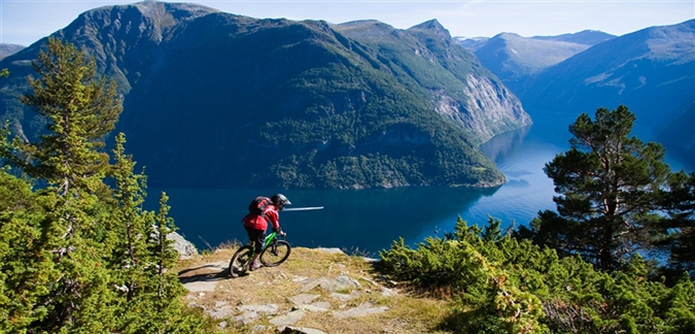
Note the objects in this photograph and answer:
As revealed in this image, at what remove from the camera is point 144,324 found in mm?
5320

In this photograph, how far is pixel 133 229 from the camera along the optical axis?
19.8 ft

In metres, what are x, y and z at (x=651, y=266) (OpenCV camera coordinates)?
(15.49, 5.07, 21.67)

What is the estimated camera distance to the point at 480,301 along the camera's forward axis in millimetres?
6645

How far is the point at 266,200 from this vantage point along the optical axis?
10.5 meters

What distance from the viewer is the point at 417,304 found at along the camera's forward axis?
899cm

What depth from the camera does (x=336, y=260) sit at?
13430 mm

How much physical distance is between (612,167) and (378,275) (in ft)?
51.8

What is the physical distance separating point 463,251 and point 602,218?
18.2 meters

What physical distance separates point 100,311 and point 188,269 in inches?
247

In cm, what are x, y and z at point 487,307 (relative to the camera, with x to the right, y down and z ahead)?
(210, 211, 638)

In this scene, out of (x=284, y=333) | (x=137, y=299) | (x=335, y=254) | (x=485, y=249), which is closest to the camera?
(x=137, y=299)

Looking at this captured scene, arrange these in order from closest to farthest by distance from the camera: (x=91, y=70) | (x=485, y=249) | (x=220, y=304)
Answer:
(x=220, y=304) → (x=485, y=249) → (x=91, y=70)

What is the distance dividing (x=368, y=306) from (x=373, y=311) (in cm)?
33

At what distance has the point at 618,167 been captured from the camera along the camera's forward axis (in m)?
20.8

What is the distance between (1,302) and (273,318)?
4785 millimetres

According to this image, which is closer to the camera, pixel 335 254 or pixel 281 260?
pixel 281 260

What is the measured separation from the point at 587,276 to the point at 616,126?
1625 cm

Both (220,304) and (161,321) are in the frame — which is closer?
(161,321)

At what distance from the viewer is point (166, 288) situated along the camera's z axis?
232 inches

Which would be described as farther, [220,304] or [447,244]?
[447,244]

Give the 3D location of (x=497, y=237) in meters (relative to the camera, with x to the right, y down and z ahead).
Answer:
(5.11, 2.40, 14.44)

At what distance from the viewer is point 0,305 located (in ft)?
14.3
